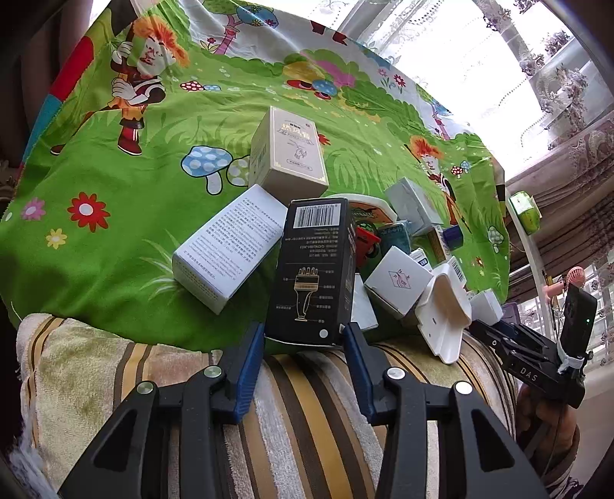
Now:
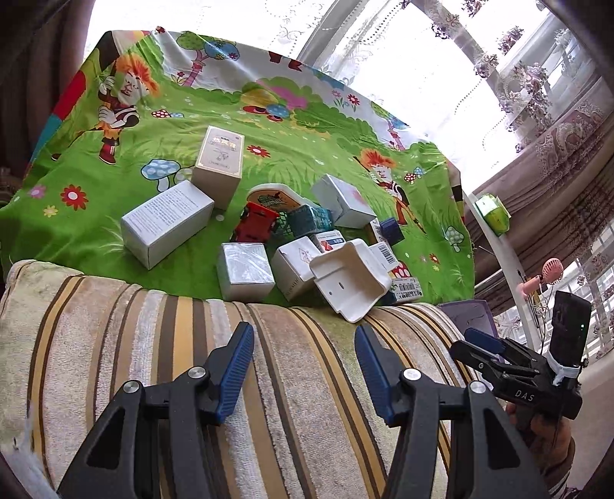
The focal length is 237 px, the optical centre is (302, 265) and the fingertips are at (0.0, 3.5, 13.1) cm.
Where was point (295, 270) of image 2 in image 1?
[397, 308]
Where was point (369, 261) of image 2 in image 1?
[458, 292]
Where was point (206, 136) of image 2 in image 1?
[268, 120]
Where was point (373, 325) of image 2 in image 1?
[459, 364]
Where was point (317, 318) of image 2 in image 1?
[420, 365]
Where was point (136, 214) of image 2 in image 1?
[196, 246]
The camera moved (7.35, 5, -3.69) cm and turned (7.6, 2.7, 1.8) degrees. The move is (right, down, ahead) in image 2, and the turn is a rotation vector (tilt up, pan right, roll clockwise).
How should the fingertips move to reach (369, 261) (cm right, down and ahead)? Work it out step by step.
In image 1: (458, 292)
Lens distortion: too large to triangulate
Depth by eye ~ 22.8 cm
Right of the camera ~ 6.6 cm
Down from the camera ~ -0.3 cm
Offset = (right, down, depth) - fingertips = (6.6, -0.3, 22.8) - (0.0, 3.5, 13.1) = (6.6, -3.8, 9.7) cm
Between the fingers? no
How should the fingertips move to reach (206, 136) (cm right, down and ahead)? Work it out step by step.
In image 1: (268, 120)
Lens distortion: too large to triangulate
Depth by eye ~ 23.0 cm
Right of the camera ~ -11.3 cm
Down from the camera ~ -15.0 cm
Offset = (right, down, depth) - fingertips = (-11.3, -15.0, 23.0) - (0.0, 3.5, 13.1) = (-11.3, -18.5, 9.9) cm
Between the fingers? no
